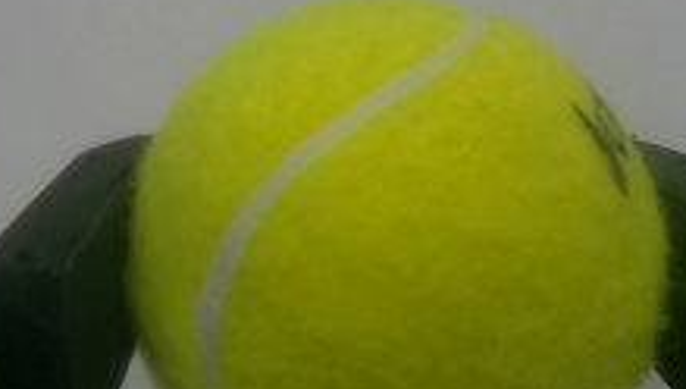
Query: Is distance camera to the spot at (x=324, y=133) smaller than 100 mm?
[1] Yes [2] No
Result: 1
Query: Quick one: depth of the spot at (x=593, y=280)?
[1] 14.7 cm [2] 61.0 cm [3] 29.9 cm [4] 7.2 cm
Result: 4
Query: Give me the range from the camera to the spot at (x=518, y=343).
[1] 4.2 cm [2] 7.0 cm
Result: 2
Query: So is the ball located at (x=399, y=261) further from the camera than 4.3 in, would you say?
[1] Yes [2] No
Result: 2
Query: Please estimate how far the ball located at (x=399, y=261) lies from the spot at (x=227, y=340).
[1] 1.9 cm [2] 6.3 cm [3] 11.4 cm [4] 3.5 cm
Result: 1
